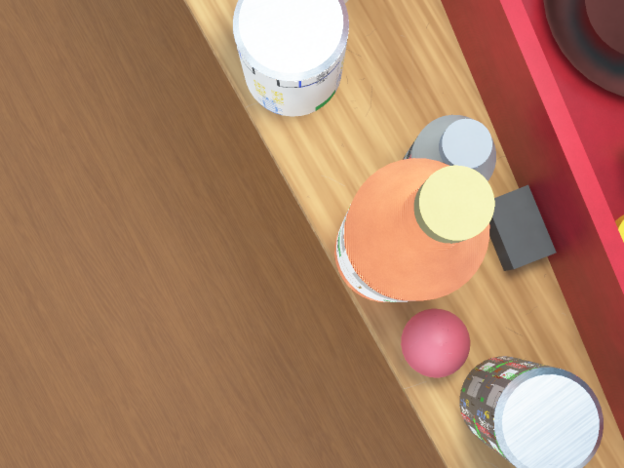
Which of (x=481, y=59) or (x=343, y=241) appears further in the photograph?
(x=481, y=59)

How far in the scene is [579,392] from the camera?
1.676 ft

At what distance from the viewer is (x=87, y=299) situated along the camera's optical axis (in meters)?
1.384

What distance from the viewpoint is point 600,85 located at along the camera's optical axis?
0.631 m

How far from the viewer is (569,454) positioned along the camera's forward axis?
50.8cm

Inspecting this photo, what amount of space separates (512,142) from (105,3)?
3.269 ft

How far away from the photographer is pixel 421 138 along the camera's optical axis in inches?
21.47

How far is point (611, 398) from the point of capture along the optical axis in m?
0.618

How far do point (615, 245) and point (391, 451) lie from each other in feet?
3.003

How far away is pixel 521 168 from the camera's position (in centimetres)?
62.0

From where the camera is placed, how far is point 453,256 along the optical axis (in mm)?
413

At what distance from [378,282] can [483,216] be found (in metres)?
0.117

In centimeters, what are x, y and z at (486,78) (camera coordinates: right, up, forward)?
(12.6, 11.3, 62.0)

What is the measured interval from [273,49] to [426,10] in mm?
170

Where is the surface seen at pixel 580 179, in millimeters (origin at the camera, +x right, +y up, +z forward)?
(164, 33, 524)

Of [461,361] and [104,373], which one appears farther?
[104,373]

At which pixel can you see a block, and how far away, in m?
[519,230], 0.611 m

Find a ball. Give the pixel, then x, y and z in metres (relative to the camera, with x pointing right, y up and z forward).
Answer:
(435,342), at (0.084, -0.074, 0.585)

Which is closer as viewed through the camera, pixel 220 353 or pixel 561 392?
pixel 561 392
